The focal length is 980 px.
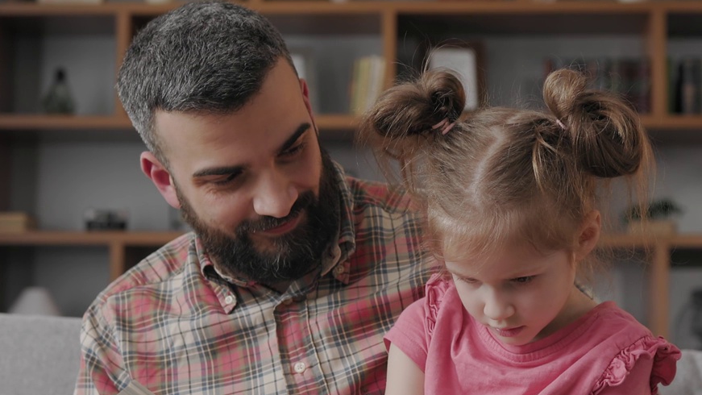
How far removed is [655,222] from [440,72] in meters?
2.60

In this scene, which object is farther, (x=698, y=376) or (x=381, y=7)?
(x=381, y=7)

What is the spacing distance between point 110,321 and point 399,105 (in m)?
0.59

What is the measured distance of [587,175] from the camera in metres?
1.12

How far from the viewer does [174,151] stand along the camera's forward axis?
1.48 m

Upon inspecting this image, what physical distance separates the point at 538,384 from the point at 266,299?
0.51 m

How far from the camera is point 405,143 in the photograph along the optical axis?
1.27 metres

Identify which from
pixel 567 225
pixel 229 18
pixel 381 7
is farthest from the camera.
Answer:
pixel 381 7

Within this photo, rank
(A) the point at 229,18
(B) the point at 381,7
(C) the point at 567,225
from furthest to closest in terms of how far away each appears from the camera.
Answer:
(B) the point at 381,7 → (A) the point at 229,18 → (C) the point at 567,225

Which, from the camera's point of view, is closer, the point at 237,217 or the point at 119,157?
the point at 237,217

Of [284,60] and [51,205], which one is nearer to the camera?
[284,60]

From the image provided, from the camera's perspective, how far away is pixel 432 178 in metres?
1.18

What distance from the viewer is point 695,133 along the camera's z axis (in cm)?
372

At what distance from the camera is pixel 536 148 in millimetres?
1098

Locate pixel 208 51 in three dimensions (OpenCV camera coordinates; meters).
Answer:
(-0.20, -0.21, 1.40)

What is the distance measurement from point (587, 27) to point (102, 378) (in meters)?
2.83

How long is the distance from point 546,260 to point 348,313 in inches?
18.1

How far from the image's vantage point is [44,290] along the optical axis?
12.5 ft

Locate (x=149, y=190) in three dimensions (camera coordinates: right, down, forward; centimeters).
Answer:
(-81, -3, 404)

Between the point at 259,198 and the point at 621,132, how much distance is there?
56 cm

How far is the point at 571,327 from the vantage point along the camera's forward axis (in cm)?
116

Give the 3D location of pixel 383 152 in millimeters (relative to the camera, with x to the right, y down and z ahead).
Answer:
(42, -58, 1286)

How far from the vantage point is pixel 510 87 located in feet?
12.6
